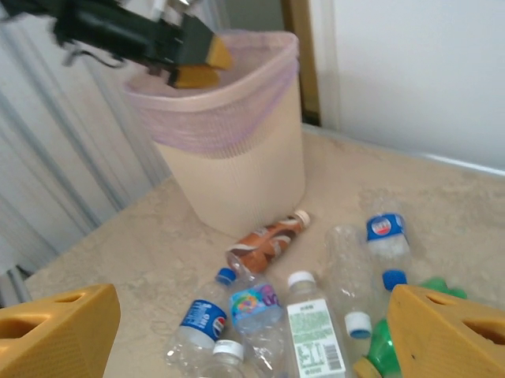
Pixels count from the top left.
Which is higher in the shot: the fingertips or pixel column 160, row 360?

In the shot, the fingertips appear higher than pixel column 160, row 360.

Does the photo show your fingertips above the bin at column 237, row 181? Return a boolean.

False.

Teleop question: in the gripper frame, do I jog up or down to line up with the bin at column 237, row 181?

Move down.

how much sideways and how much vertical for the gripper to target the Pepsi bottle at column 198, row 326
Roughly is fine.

Slide 73 mm left and 281 mm down.

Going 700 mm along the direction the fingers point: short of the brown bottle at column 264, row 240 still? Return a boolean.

false

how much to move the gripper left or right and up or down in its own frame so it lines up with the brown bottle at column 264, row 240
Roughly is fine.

Shift 18 mm right and 232 mm down.

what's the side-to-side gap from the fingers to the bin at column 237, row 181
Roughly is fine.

Just about 25 mm left.

